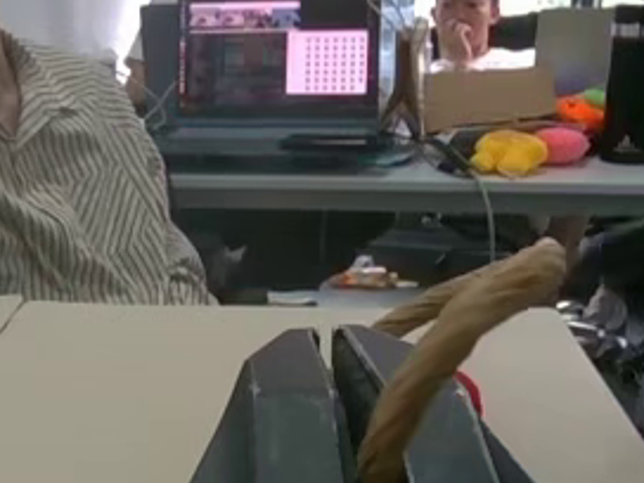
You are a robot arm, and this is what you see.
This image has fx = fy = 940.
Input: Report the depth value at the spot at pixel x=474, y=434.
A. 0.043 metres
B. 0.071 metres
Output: B
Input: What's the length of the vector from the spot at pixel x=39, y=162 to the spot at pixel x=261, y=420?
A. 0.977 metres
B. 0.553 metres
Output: A
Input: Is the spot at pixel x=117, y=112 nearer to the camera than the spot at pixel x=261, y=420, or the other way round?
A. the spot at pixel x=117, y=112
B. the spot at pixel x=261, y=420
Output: B
